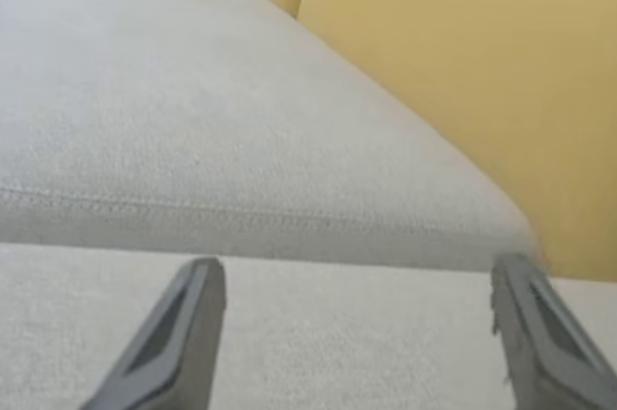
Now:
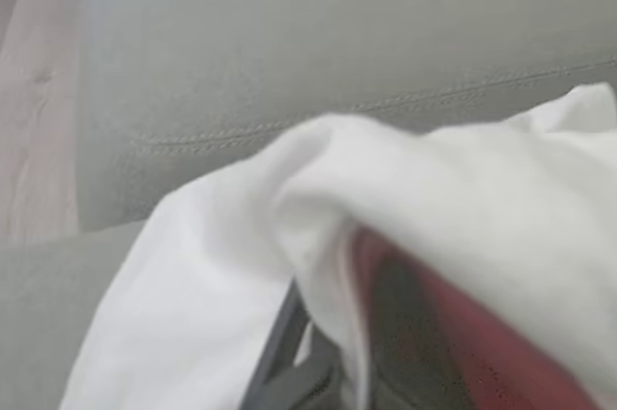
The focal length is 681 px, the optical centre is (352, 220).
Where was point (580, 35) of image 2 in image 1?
[390, 198]
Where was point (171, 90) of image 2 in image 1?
[14, 143]
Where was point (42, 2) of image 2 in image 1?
out of view
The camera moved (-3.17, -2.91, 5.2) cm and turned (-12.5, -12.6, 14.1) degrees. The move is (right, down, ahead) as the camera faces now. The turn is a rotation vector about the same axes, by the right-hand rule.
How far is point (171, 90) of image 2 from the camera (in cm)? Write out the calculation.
In image 1: (14, 143)
Lens distortion: small
With the camera's turn undone = (14, 143) rotated by (12.5, 12.6, -14.1) degrees = (150, 65)
Disparity in y = 65 − 90 = -25 px
Pixels from centre = 65 − 220 = -155 px
Depth = (focal length × move down − pixels from centre × move ahead) / disparity = (681 × (-2.91) − (-155) × 5.2) / (-25) = (-1981.71 − (-806)) / (-25) = -1175.71 / (-25) = 47.0 cm
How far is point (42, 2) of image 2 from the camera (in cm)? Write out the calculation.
In image 1: out of view, so can't triangulate
Depth ≈ 168.5 cm
